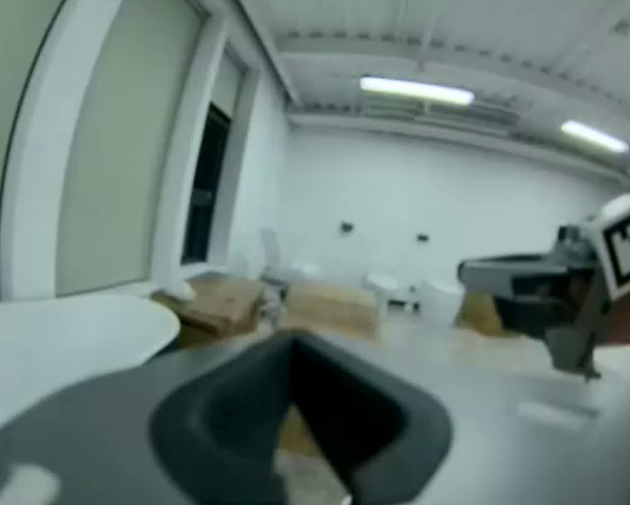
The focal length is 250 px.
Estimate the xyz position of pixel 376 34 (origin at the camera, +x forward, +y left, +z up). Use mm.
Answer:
(1807, -642, 2008)

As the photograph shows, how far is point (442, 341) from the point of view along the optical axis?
2.567 metres

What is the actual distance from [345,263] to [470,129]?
2.530m

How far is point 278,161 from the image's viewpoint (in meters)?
3.338

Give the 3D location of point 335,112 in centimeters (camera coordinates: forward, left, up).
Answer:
(323.0, -32.0, 197.1)

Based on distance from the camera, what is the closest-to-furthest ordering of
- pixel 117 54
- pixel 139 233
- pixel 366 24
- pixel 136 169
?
1. pixel 117 54
2. pixel 136 169
3. pixel 139 233
4. pixel 366 24

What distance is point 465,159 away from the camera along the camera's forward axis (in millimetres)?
3325

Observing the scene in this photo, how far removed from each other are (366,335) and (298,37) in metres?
2.698

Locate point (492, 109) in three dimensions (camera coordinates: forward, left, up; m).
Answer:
(2.602, -2.358, 1.732)

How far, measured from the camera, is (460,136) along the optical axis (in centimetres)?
299.0

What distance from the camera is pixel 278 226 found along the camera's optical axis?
3.802 meters

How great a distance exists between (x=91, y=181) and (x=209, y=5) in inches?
62.12

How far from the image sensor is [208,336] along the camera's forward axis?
1.142m

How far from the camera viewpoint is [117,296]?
1076mm

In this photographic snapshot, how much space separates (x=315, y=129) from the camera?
3.571 m

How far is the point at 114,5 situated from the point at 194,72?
83.4cm

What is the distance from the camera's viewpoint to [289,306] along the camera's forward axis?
4.528 ft

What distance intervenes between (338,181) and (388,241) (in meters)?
1.143

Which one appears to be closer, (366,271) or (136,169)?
(136,169)

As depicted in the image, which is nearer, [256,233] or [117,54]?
[117,54]

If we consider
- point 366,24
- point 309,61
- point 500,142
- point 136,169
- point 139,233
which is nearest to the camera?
point 136,169

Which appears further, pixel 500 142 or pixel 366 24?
pixel 500 142

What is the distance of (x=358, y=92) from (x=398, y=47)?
1.171m
